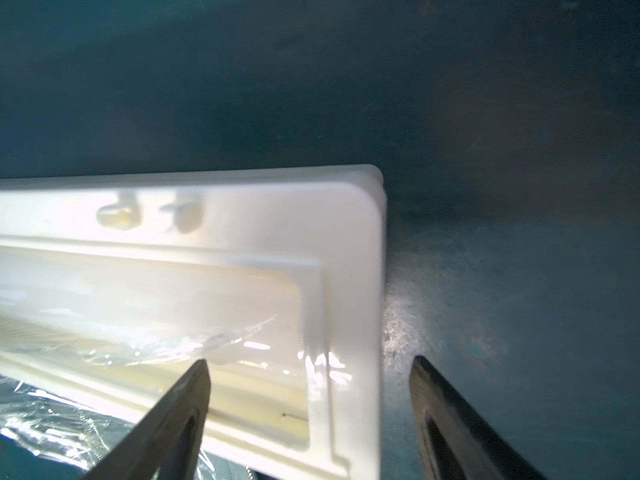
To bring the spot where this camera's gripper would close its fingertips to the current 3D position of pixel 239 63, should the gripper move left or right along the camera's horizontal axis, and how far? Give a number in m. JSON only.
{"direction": "left", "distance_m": 0.039}

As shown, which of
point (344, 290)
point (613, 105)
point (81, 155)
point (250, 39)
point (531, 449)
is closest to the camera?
point (344, 290)

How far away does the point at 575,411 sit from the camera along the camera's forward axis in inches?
5.44

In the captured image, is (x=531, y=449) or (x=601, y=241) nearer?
(x=601, y=241)

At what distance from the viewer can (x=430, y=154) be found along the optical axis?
0.400ft

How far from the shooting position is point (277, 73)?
0.128m

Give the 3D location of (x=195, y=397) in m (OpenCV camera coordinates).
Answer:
(-0.042, 0.048, 0.088)

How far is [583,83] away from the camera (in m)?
0.103

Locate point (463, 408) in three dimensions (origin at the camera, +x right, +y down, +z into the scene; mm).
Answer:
(37, 41, 75)

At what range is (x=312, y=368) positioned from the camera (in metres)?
0.090

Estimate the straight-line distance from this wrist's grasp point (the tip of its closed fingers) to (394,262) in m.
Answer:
0.069

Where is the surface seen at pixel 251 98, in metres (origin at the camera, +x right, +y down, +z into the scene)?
(-0.036, -0.068, 0.134)

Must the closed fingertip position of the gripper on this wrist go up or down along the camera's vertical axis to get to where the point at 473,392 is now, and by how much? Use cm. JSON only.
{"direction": "down", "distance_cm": 2.6}

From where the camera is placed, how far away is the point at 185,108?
0.144 meters

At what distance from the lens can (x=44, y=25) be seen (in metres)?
0.153

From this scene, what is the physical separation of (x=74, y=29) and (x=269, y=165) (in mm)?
146

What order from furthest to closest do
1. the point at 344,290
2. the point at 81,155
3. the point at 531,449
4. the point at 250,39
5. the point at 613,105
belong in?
the point at 81,155 > the point at 531,449 > the point at 250,39 > the point at 613,105 > the point at 344,290

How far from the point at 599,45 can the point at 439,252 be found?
88mm

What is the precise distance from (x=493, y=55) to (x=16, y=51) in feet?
0.927

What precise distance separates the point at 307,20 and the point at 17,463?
61.3 cm

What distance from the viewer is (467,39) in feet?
0.352

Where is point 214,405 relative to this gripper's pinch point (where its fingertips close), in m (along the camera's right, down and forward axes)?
(-0.046, 0.020, 0.022)

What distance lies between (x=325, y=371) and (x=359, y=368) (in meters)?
0.011

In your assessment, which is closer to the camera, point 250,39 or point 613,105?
point 613,105

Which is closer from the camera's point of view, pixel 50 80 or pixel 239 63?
pixel 239 63

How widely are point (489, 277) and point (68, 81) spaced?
0.266 m

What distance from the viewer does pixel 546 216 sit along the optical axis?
0.388 ft
